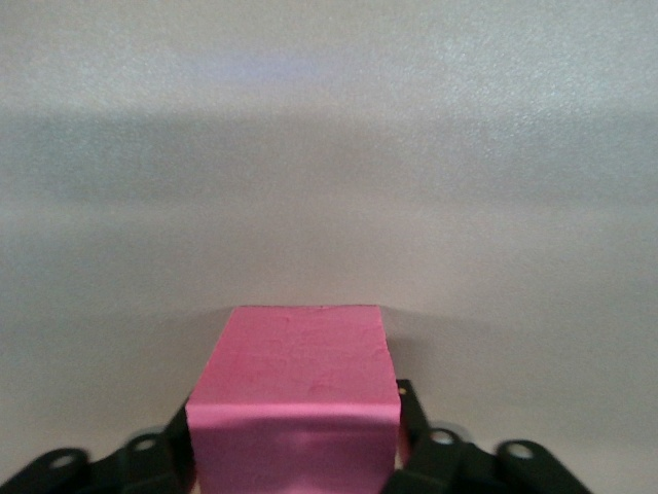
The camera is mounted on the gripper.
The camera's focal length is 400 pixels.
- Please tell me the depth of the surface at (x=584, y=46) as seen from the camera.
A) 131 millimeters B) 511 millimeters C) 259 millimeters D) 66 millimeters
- A)
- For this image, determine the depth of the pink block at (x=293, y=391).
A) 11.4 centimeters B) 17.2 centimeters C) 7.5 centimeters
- A)
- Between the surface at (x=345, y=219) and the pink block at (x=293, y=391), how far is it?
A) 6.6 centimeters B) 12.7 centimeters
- A)
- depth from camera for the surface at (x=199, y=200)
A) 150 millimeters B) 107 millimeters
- A)
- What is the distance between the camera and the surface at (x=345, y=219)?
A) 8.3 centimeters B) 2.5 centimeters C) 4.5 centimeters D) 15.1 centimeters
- D)
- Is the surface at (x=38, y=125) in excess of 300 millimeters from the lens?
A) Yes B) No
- B)
